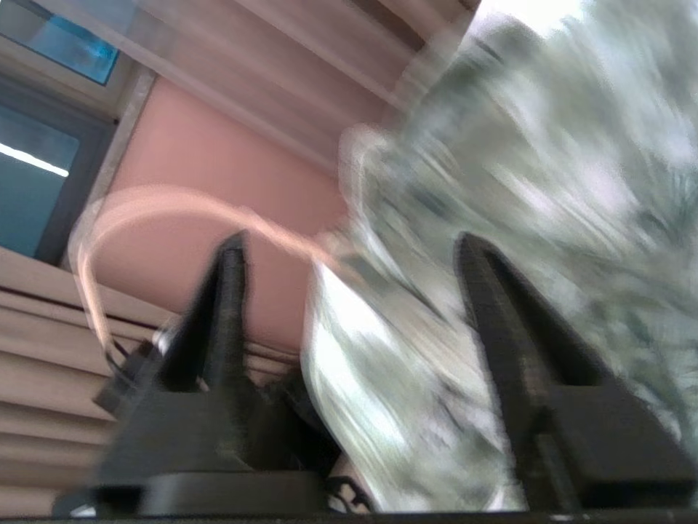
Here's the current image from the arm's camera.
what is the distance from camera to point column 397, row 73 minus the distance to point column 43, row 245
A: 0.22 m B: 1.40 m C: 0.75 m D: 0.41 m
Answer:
A
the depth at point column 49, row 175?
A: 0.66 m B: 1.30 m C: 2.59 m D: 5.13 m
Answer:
B
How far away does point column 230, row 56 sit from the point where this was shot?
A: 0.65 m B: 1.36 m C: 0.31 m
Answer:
B
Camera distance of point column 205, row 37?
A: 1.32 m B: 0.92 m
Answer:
A
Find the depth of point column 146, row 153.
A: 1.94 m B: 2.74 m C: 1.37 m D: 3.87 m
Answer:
C
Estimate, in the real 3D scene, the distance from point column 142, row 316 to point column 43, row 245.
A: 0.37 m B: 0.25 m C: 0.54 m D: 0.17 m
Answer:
A
